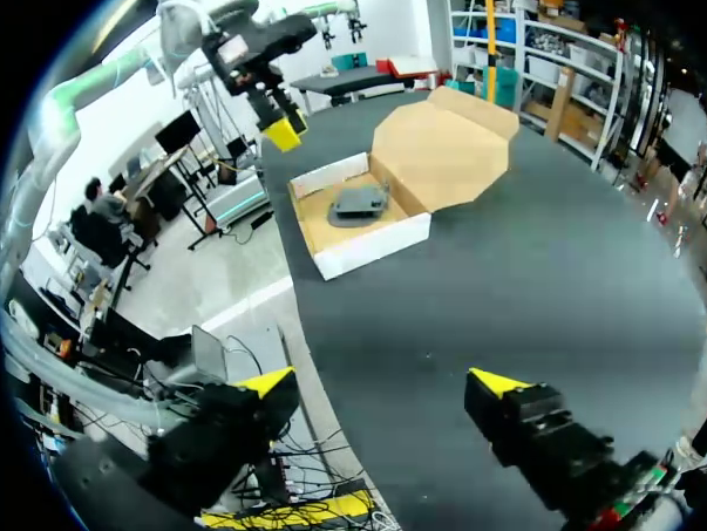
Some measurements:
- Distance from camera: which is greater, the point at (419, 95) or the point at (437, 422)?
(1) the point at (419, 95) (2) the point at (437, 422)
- 1
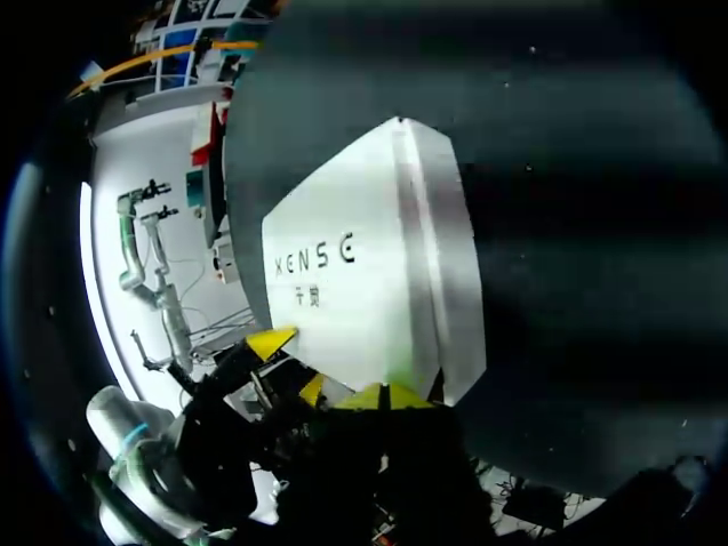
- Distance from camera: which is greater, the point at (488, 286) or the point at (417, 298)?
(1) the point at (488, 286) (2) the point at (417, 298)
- 1
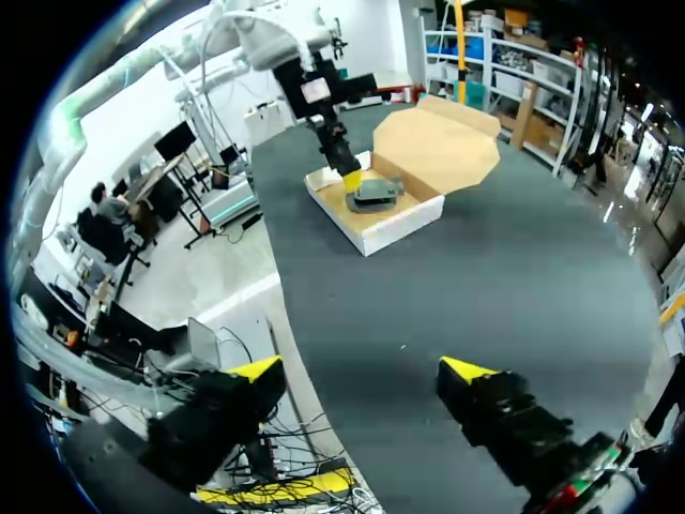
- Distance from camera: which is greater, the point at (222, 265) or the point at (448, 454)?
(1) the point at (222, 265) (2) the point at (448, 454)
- 1
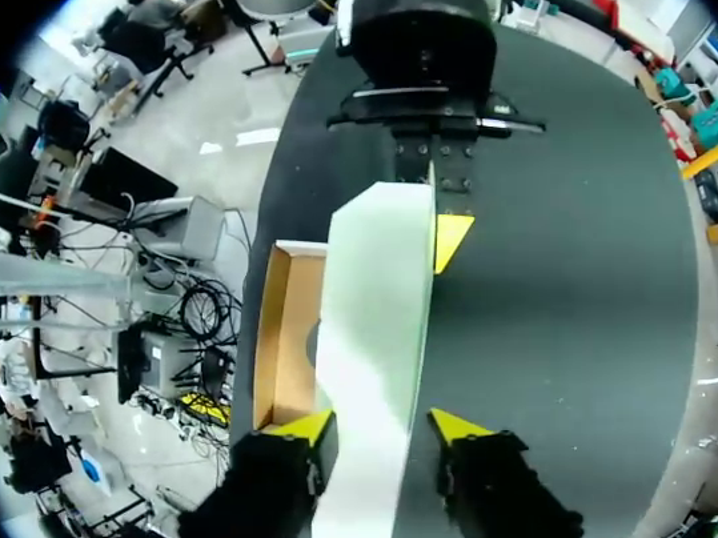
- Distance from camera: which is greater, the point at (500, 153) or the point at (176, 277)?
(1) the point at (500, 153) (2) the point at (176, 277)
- 2
